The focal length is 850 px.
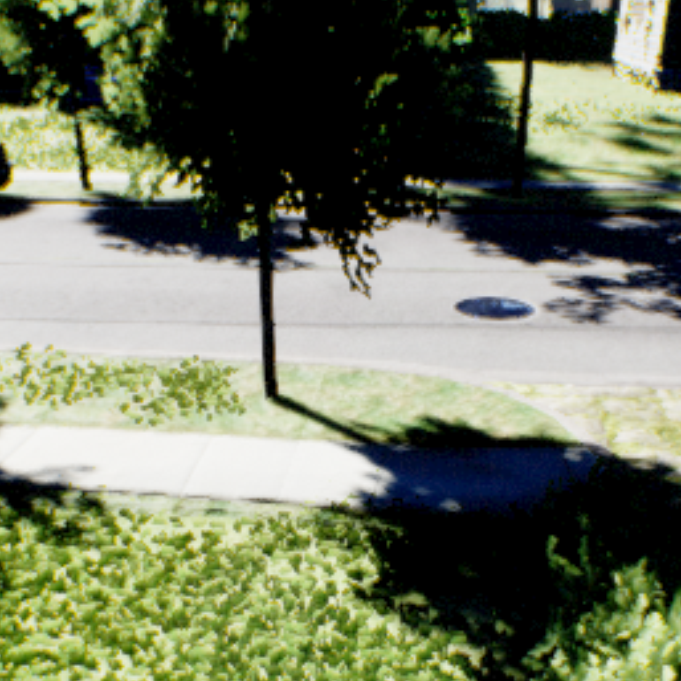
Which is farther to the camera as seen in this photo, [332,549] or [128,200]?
[128,200]

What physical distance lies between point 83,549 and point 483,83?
37.1 meters

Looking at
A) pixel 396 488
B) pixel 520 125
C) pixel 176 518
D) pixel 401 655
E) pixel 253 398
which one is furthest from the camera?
pixel 520 125

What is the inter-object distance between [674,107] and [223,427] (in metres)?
25.6

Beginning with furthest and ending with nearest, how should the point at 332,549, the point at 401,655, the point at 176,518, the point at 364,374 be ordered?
the point at 364,374 → the point at 176,518 → the point at 332,549 → the point at 401,655

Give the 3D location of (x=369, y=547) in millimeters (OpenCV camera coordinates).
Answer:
(225, 1607, 6372)

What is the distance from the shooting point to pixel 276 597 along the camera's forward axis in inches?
223

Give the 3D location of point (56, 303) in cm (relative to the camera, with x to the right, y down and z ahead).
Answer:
(-411, -48, 1247)

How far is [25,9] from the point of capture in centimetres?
1755

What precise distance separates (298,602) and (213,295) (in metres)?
7.77

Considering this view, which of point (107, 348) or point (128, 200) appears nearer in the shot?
point (107, 348)

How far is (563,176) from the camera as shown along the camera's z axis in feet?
71.9

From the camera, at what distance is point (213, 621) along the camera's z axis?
5286mm

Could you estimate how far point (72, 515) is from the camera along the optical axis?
22.6ft

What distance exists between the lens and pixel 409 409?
871 centimetres

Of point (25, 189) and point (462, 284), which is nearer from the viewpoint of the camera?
point (462, 284)

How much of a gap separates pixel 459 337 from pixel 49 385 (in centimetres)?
503

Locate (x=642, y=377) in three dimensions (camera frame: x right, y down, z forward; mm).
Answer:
(3434, 461, 9649)

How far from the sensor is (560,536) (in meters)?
5.94

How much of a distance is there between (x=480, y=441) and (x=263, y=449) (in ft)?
6.78

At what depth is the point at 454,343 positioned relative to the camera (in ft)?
35.3

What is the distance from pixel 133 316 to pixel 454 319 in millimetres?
4420

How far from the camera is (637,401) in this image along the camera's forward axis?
29.5ft
